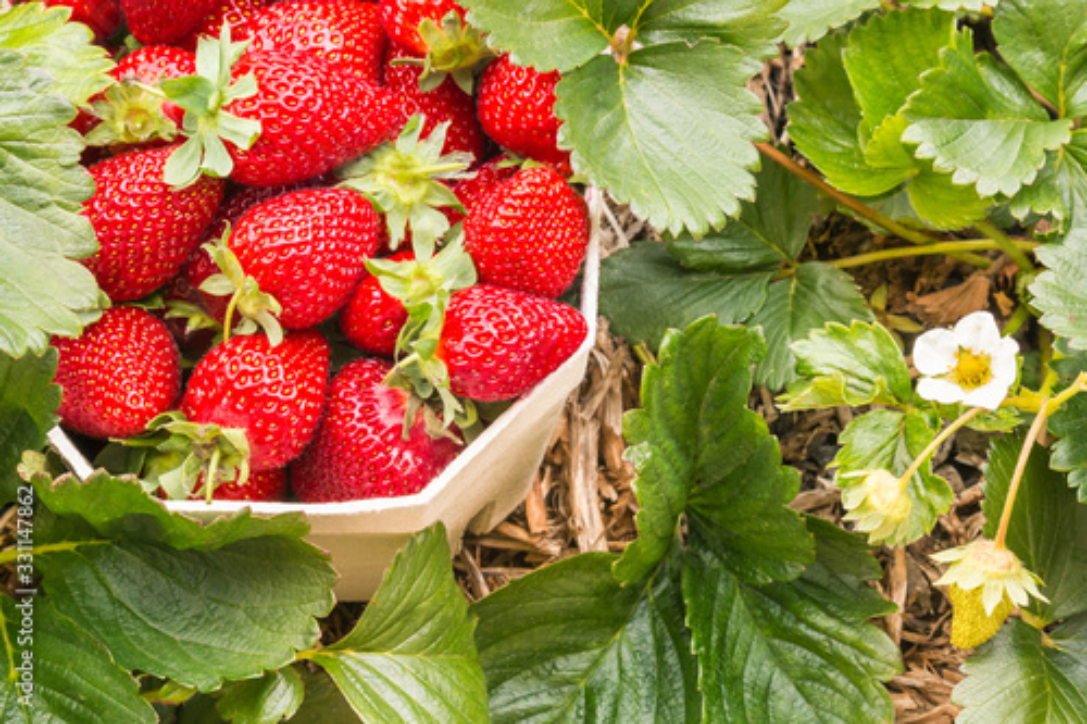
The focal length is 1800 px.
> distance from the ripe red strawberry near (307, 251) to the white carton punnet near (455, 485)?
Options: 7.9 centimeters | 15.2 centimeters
7.9 centimeters
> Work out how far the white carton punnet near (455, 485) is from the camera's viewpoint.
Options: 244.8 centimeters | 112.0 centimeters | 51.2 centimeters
51.2 centimeters
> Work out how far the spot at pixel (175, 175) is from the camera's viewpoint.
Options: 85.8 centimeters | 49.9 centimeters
49.9 centimeters
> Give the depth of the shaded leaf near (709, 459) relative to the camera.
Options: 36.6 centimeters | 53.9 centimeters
53.9 centimeters
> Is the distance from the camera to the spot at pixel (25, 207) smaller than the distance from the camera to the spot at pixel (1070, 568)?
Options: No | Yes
Yes
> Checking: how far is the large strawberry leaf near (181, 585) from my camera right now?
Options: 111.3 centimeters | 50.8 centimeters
50.8 centimeters
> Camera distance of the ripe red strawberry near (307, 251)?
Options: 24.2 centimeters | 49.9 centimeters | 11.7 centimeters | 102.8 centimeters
49.9 centimeters
